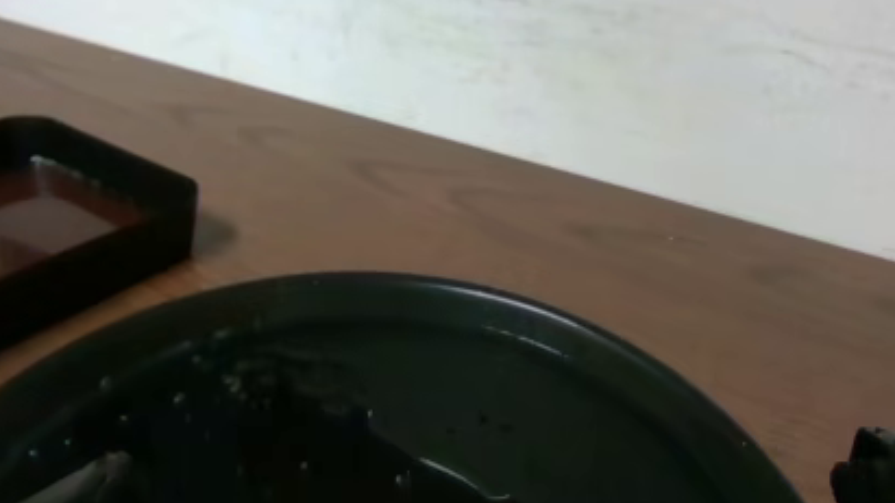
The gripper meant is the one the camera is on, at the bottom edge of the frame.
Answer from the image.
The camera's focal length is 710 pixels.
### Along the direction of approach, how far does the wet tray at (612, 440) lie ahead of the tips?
7.9 in

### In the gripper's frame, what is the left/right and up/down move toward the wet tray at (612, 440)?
2.6 in to the right, 6.3 in down

